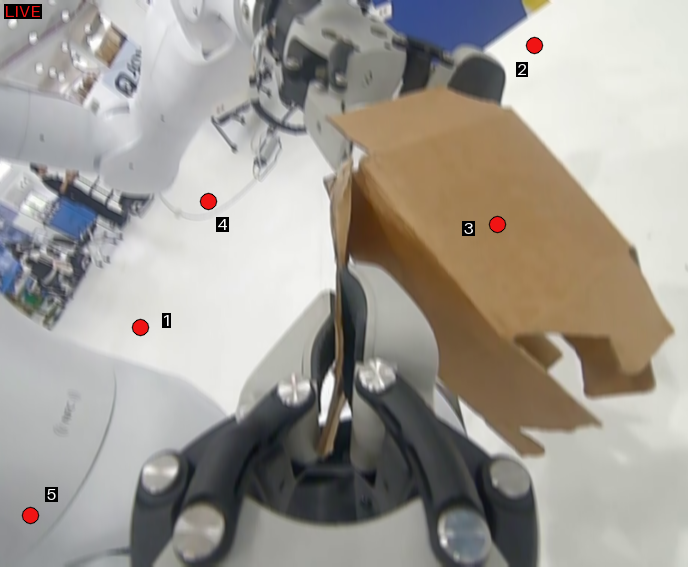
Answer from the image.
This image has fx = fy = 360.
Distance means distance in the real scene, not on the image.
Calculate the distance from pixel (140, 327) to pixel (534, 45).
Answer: 2982 millimeters.
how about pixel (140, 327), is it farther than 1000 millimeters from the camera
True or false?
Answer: True.
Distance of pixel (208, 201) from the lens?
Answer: 3227 millimeters.
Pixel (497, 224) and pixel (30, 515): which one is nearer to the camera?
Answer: Pixel (497, 224).
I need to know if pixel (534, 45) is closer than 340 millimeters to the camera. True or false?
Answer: False.
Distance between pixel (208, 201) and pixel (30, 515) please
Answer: 3250 millimeters.
